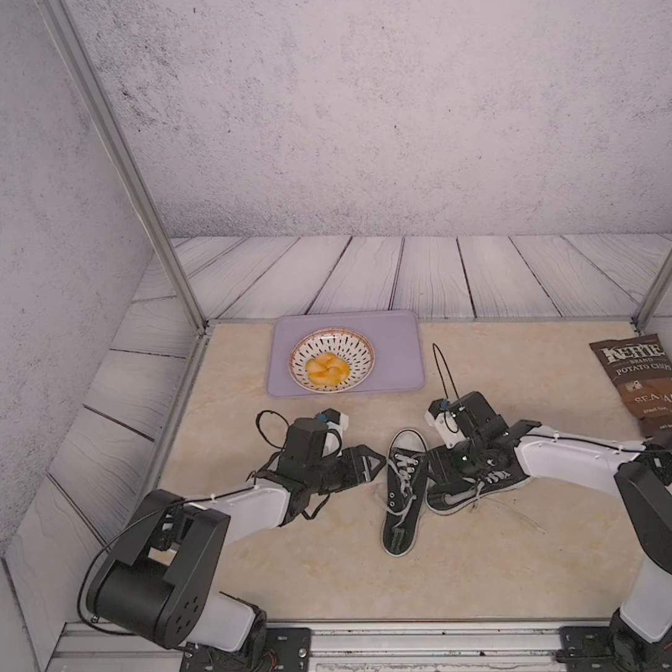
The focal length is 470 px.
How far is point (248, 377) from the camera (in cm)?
112.5
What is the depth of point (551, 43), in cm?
79.4
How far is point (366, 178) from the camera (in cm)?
97.0
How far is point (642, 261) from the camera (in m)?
1.133
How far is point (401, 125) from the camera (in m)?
0.893
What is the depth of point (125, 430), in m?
0.942
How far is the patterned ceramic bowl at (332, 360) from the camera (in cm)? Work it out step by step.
Opposite edges: (305, 386), (358, 333)
True size ≈ 18.7 cm
Apparent size = √((358 − 305)² + (386 − 333)²) = 75 px
Distance = focal length × true size / apparent size = 470 × 18.7 / 75 = 117.2 cm
